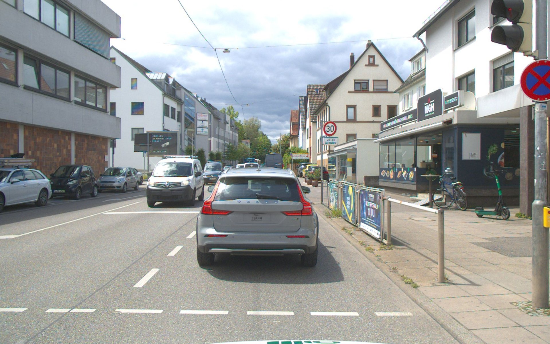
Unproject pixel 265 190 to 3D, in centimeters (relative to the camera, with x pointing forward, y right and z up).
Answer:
(796, -24, -35)

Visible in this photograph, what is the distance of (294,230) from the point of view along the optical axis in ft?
20.5

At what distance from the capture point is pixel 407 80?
41.4m

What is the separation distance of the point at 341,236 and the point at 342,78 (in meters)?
43.0

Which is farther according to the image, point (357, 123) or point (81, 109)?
point (357, 123)

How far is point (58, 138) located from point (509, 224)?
24.5m

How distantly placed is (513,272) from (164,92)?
5872cm

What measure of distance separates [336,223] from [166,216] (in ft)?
17.6

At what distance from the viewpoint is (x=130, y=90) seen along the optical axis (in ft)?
200

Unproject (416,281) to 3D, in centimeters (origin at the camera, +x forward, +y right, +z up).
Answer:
(605, 179, -140)

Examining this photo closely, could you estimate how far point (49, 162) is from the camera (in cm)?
2598

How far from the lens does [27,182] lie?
1700cm

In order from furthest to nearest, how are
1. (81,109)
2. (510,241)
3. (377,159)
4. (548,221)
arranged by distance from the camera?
1. (377,159)
2. (81,109)
3. (548,221)
4. (510,241)

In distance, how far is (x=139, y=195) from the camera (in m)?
25.4

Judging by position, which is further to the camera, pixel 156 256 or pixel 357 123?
pixel 357 123

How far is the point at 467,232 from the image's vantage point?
10.1 metres

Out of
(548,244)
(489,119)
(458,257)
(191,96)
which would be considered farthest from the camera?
(191,96)

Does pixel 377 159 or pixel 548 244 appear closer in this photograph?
pixel 548 244

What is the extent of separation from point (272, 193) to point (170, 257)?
1992 millimetres

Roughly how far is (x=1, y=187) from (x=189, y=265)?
1151cm

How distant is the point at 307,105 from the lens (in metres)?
70.2

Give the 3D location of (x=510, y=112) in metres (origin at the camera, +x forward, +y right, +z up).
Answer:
(14.04, 7.02, 1.63)

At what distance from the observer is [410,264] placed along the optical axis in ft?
23.3
